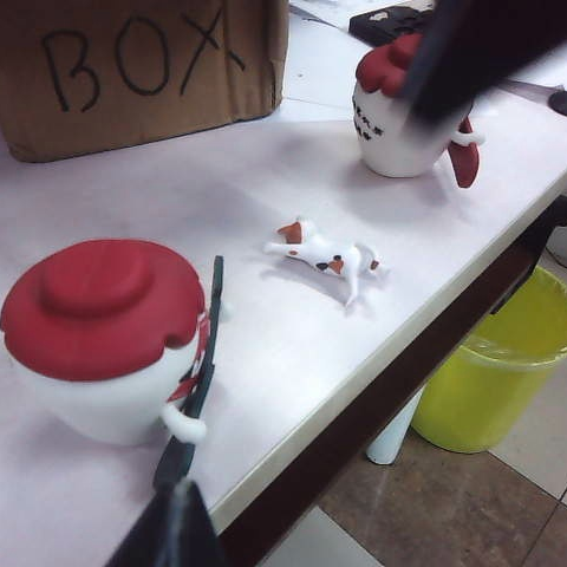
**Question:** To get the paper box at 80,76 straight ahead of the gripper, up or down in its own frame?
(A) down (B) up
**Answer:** B

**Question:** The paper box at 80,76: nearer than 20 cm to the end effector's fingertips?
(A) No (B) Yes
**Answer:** A

